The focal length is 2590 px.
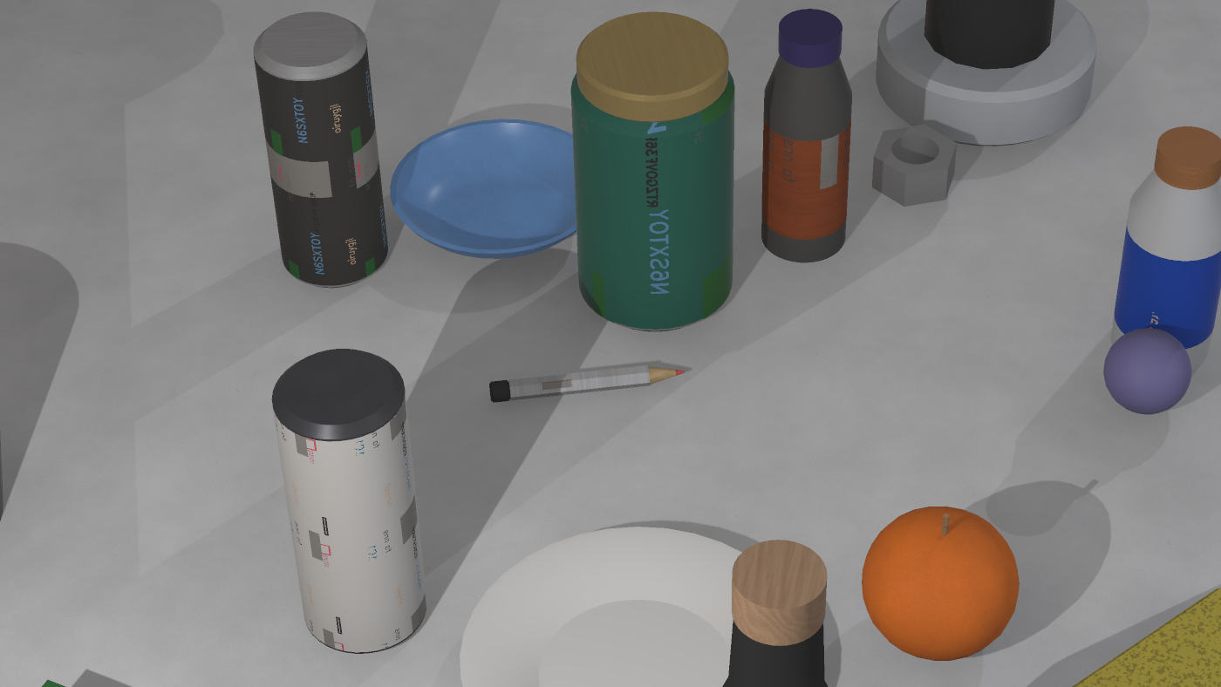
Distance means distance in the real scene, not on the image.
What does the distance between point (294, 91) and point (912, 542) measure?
1.186 ft

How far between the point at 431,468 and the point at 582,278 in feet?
0.43

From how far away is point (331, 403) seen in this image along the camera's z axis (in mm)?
1022

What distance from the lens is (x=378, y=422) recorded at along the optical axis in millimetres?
1017

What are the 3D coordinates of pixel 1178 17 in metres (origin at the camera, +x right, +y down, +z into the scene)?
(0.316, -0.182, 1.439)

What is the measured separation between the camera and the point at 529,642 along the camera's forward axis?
1.09 meters

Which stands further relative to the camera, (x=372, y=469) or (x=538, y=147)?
(x=538, y=147)

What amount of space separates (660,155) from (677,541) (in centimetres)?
17.8

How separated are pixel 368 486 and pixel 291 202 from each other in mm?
253

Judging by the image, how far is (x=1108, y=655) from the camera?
3.580 ft

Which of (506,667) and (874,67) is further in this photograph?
(874,67)

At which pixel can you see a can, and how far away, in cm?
(322,148), 121.9 cm

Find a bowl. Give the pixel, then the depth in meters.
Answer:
(489, 188), 1.331 meters

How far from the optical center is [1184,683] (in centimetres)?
104.5

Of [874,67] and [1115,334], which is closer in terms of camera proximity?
[1115,334]

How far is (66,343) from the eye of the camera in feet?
4.12

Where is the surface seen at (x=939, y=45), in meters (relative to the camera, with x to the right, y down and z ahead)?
(0.172, -0.156, 1.354)

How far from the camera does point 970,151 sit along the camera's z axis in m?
1.35

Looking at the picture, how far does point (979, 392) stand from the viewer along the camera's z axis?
1.21 meters
